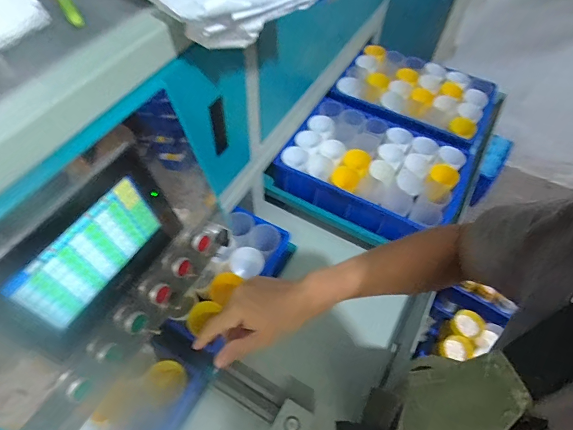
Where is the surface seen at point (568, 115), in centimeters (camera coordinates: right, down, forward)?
(102.7, -36.0, 133.9)

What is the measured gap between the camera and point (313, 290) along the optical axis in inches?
16.02

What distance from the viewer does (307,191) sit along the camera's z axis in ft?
2.802

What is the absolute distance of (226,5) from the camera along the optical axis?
349 millimetres

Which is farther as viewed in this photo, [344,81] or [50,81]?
[344,81]

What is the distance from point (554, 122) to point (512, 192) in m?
0.292

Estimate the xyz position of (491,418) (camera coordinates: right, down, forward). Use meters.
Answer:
(0.134, 0.133, 0.240)

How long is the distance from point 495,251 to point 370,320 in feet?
1.747

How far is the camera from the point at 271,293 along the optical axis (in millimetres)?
404

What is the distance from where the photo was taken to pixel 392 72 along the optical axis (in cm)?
100.8

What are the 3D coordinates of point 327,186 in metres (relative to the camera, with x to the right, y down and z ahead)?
(0.092, -0.064, 0.817)

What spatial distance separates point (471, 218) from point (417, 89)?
780 mm

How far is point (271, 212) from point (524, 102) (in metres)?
1.054

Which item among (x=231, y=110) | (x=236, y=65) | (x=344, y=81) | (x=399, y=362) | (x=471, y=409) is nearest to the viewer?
(x=471, y=409)

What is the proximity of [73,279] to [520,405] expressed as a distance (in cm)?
39.0

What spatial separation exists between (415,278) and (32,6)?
0.492 m

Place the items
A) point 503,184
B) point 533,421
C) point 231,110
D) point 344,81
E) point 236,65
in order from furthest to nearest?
point 503,184
point 344,81
point 231,110
point 236,65
point 533,421

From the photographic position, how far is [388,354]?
30.62 inches

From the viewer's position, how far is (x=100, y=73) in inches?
15.25

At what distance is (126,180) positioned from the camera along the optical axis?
1.281ft

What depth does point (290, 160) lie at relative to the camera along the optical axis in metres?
0.841

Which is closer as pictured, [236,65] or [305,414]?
[236,65]

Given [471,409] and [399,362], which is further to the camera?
[399,362]
